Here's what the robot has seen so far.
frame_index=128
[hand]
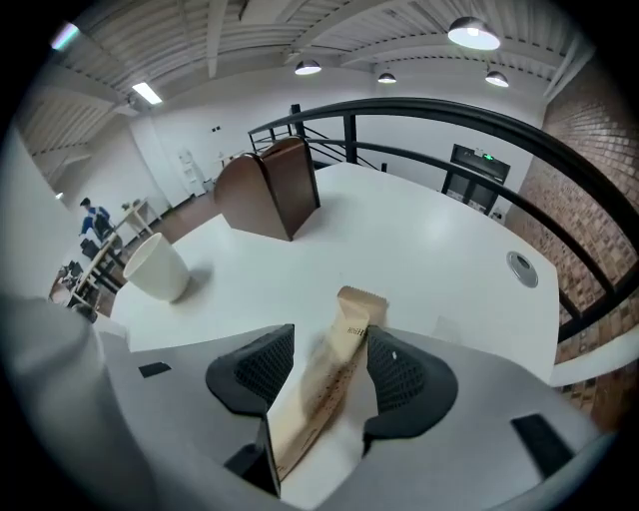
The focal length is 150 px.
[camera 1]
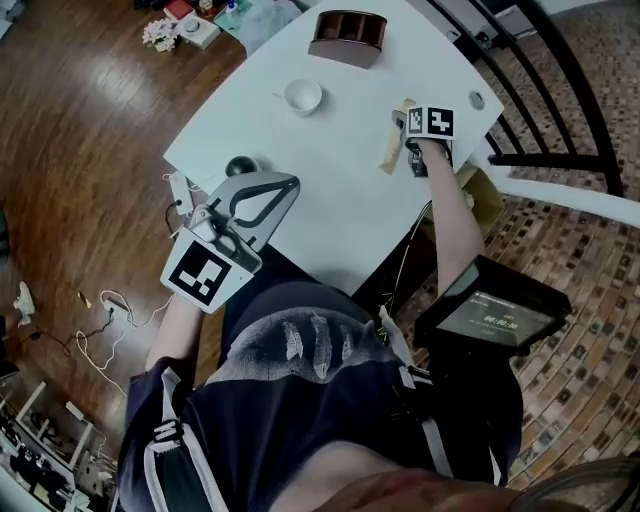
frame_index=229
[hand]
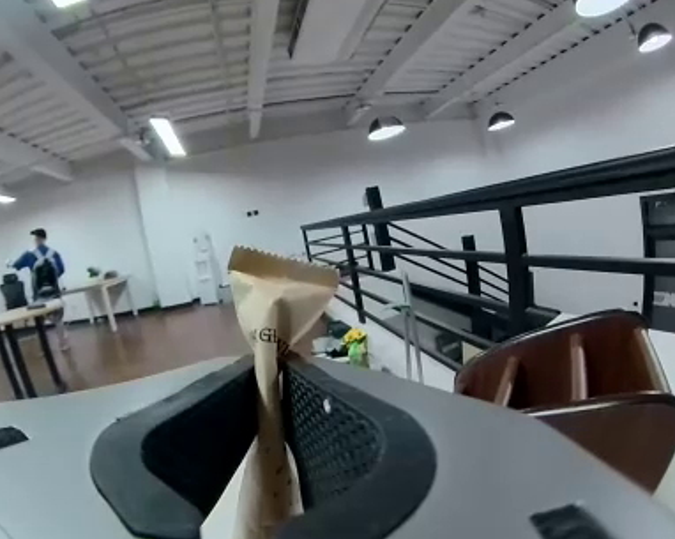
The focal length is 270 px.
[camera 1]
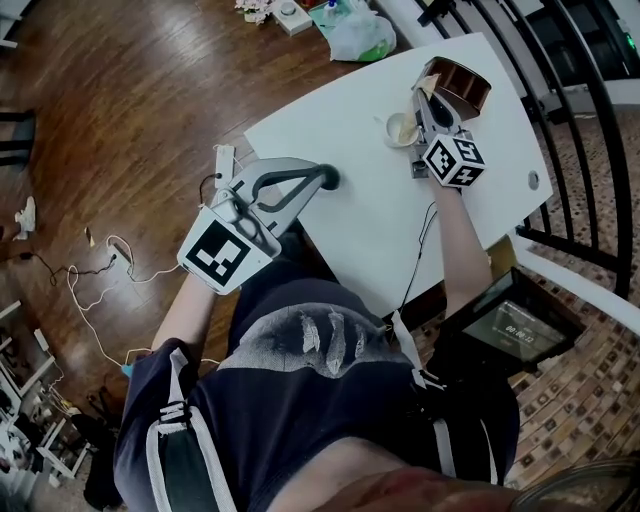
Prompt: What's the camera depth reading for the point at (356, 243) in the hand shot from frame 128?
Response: 19.7 centimetres

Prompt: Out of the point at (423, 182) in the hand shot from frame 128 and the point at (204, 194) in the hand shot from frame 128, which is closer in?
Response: the point at (204, 194) in the hand shot from frame 128

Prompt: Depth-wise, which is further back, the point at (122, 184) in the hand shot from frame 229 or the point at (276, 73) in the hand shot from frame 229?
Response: the point at (122, 184) in the hand shot from frame 229

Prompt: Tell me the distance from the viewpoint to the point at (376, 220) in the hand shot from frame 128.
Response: 22.6 centimetres

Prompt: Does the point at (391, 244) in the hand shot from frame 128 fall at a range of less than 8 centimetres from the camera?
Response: no

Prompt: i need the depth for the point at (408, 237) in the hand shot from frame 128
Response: 19.5 centimetres

